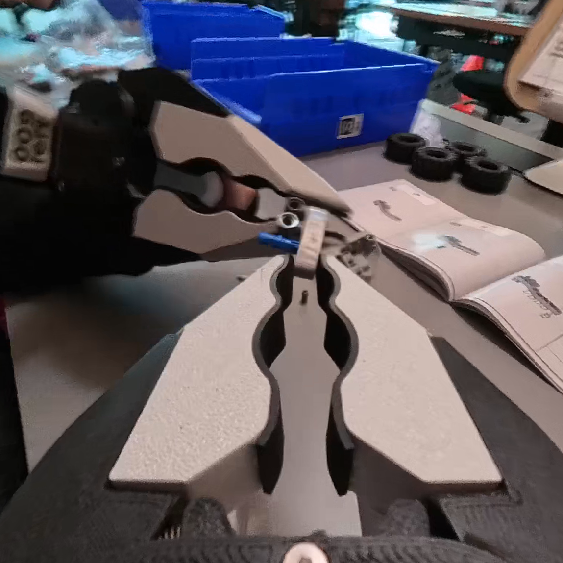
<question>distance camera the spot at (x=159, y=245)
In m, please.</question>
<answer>Depth: 0.196 m.</answer>
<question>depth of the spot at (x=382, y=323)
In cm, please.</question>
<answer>9.6 cm.</answer>
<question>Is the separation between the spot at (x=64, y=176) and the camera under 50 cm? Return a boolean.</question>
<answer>True</answer>
